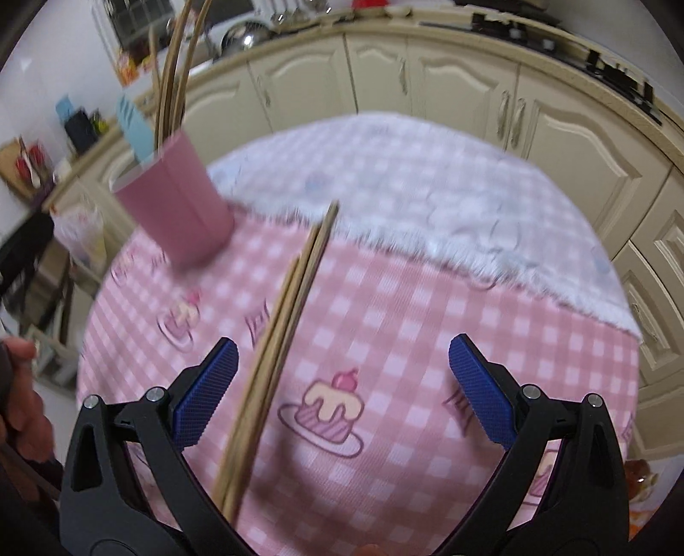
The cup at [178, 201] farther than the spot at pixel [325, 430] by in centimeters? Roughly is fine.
4 cm
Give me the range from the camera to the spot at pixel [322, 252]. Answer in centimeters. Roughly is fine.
20 cm
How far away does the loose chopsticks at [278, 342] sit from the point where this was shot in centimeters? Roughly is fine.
16 cm
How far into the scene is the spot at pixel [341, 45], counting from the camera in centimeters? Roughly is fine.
86 cm
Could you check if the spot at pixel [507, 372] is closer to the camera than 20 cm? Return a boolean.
true
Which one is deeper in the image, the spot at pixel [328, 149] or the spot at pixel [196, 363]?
the spot at pixel [328, 149]
